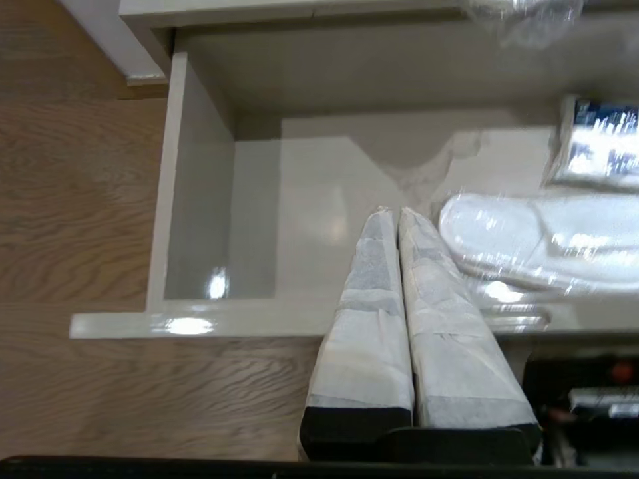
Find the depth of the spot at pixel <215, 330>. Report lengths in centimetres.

about 36.6 cm

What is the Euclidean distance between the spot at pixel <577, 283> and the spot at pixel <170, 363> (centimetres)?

about 83.8 cm

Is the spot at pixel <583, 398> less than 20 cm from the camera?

nope

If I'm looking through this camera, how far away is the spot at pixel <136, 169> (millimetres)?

about 1127 mm

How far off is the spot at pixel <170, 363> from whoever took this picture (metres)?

about 0.974 m

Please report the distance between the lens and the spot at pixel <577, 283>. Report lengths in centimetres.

about 44.2 cm

